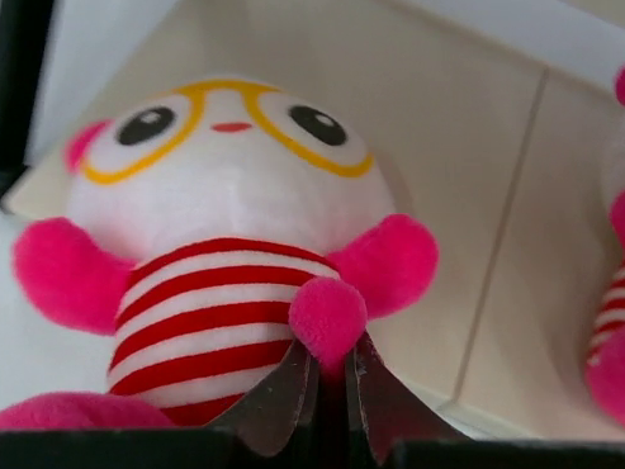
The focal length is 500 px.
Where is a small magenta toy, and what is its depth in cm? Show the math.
Location: (228, 213)
Edges: (15, 254), (437, 246)
Apparent span = √((437 - 15)² + (254 - 246)²) = 422 px
True span ≈ 13.5 cm
Distance = focal length · true span / apparent span = 500 · 13.5 / 422 = 16.0 cm
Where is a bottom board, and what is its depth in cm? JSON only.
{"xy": [488, 213], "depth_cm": 27.4}
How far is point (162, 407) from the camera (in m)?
0.13
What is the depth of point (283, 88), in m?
0.28
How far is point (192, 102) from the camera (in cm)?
18.7
